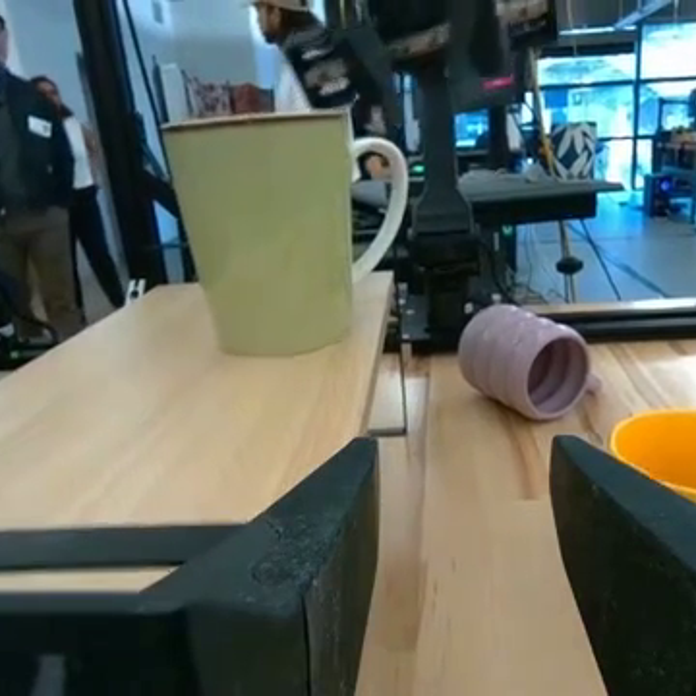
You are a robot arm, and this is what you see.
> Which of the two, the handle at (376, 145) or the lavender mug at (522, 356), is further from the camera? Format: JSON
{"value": "lavender mug"}
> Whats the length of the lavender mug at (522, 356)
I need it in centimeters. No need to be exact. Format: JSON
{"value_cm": 13}
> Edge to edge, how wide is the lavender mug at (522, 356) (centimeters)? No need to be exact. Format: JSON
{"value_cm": 9}
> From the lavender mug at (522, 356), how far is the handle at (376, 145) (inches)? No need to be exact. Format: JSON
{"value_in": 10}
